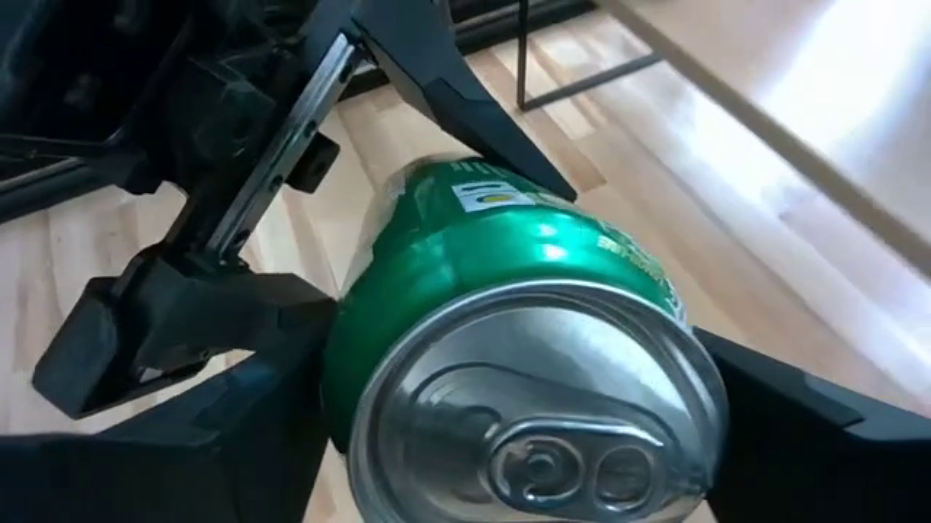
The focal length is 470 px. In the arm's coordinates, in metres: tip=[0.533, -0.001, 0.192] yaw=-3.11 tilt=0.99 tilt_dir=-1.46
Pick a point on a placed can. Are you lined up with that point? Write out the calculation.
Placed can: at (525, 400)
Spot straight below the gripper: (508, 336)
Offset right in the image ≈ 0.002 m
Offset up in the image ≈ -0.027 m
Image right, in the arm's axes = (cos(yaw), sin(yaw)) = (cos(-3.11), sin(-3.11)) = (-1.000, -0.032)
Image up, in the arm's axes = (-sin(yaw), cos(yaw)) = (0.032, -1.000)
Move = offset right × image right + offset up × image up = 0.002 × (-1.000, -0.032) + (-0.027) × (0.032, -1.000) = (-0.003, 0.027) m
New position = tip + move = (0.533, -0.001) + (-0.003, 0.027) = (0.530, 0.026) m
Length of the move = √((-0.003)² + 0.027²) = 0.027 m
Lined up (within 0.02 m)? 0.027 ≥ 0.02, so no
